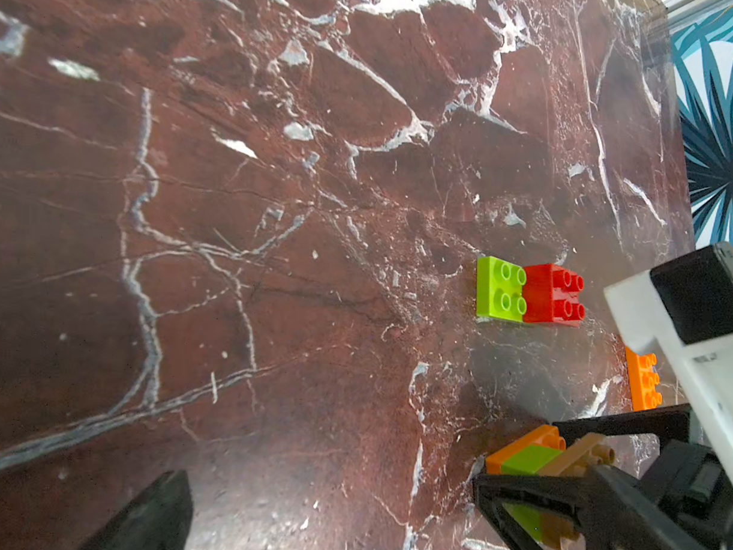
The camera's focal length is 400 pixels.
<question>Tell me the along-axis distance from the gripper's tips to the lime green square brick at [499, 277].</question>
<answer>0.133 m</answer>
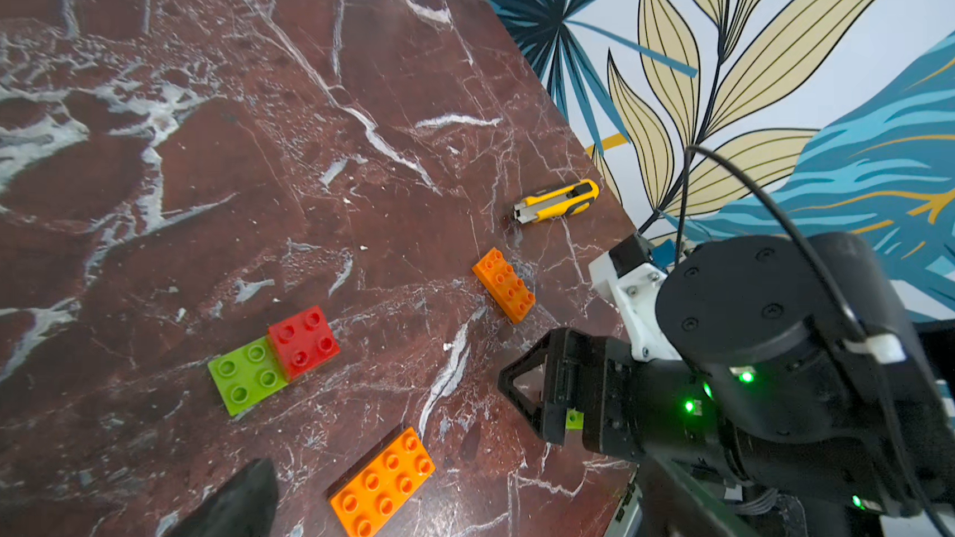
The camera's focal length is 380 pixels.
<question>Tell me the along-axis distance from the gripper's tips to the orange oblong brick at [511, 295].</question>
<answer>0.233 m</answer>
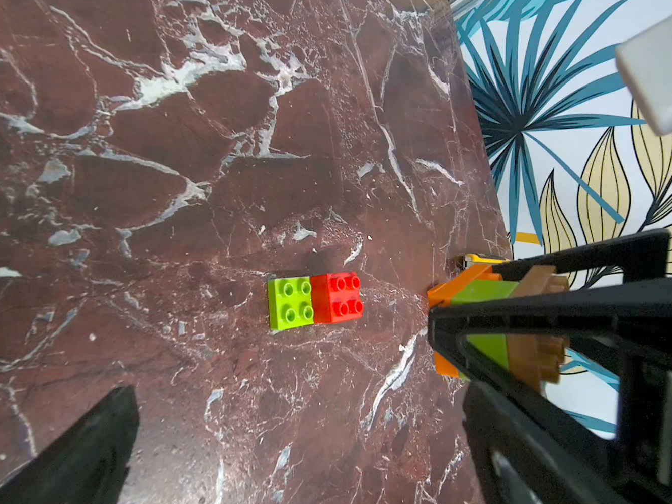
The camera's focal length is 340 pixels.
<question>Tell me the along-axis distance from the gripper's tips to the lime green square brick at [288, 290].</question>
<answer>0.124 m</answer>
